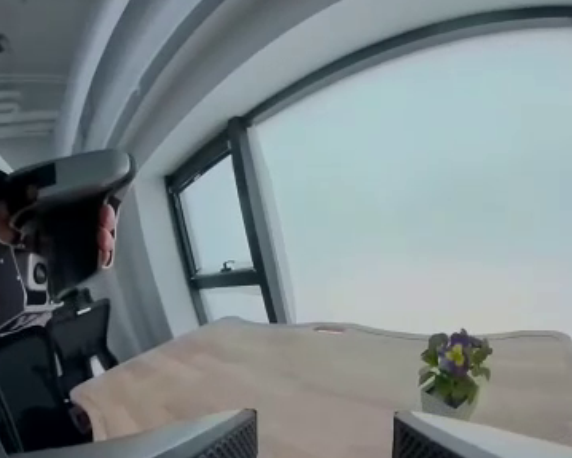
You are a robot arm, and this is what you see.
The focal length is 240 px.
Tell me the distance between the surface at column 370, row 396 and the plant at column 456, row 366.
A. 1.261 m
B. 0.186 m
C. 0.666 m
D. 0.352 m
B
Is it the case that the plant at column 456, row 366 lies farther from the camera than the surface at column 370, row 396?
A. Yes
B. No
B
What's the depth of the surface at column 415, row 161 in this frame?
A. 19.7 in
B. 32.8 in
B
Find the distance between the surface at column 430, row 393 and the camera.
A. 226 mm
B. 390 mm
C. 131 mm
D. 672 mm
A
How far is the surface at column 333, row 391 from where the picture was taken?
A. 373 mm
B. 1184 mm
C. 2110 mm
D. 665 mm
A
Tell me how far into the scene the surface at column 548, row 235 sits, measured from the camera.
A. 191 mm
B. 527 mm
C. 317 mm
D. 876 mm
B
